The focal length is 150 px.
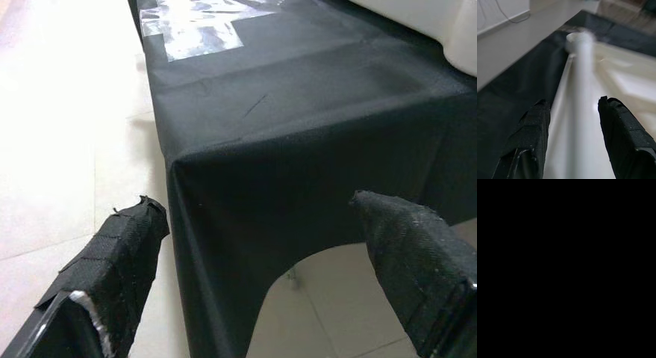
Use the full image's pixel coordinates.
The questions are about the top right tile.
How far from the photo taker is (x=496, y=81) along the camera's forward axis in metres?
0.265

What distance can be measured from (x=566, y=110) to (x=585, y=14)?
42.2 cm

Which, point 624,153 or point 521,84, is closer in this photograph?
point 624,153

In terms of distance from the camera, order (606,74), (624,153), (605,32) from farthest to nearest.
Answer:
1. (605,32)
2. (606,74)
3. (624,153)

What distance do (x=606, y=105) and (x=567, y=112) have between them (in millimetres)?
161

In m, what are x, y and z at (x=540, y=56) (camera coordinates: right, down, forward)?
(-0.057, -0.074, 0.336)

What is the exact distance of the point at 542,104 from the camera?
90 millimetres

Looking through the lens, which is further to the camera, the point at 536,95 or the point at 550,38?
the point at 550,38

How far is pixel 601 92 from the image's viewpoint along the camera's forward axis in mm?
278

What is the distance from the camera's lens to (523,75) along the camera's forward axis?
0.948 feet

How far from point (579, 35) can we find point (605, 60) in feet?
0.286

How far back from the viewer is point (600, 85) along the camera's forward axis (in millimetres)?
291

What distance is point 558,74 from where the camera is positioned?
305 millimetres

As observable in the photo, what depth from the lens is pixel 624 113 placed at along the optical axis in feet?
0.252

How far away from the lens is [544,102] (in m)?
0.094

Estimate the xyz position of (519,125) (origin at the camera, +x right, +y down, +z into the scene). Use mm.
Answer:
(-22, 17, 70)

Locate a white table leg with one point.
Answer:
(581, 97)

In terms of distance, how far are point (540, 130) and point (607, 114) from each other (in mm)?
40
